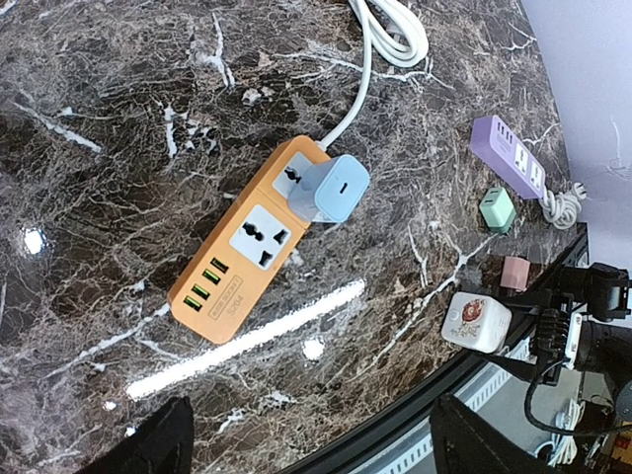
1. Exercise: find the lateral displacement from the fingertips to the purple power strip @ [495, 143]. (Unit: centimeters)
21.8 cm right
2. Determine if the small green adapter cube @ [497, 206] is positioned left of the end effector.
No
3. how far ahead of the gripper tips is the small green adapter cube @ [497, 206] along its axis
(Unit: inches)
Around 11.2 in
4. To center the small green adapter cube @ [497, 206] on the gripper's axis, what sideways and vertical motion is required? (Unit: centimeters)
22.2 cm right, 2.5 cm down
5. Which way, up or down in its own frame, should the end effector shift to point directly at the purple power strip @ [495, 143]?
Up
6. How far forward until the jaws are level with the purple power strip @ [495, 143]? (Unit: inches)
Around 12.0 in
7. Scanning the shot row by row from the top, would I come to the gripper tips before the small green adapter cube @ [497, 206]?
No
